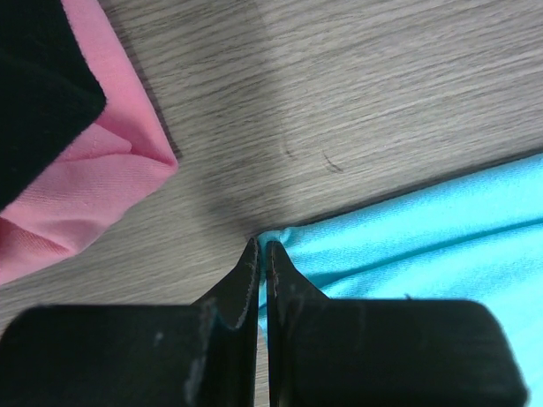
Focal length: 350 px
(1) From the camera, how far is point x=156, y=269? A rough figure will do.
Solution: Approx. 16cm.
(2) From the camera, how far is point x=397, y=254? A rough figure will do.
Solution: Approx. 16cm.
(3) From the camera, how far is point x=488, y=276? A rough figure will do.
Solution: Approx. 16cm.
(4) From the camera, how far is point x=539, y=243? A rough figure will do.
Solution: Approx. 16cm.
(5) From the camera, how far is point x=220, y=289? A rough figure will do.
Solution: Approx. 9cm.
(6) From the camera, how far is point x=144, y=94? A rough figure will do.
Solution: Approx. 12cm.
